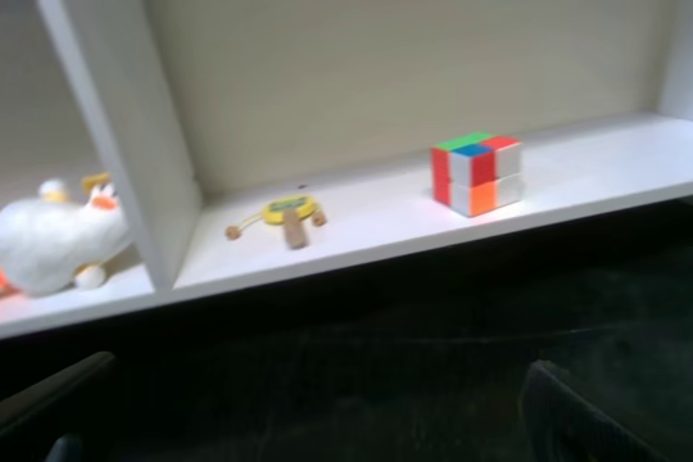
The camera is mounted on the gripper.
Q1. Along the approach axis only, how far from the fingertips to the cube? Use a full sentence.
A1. The axial distance from the jaws to the cube is 22.0 cm.

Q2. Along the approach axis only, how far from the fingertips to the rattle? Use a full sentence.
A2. The axial distance from the jaws to the rattle is 24.7 cm.

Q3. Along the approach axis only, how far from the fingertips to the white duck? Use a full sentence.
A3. The axial distance from the jaws to the white duck is 19.5 cm.

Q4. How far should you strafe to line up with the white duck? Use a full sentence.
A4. The lateral offset of the white duck from the gripper fingertips is 20.9 cm to the left.

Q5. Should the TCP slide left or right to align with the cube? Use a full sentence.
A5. With the gripper as reference, the cube sits to the right.

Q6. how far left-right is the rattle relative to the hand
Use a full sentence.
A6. The side offset from the fingertips to the rattle works out to 3.5 cm to the left.

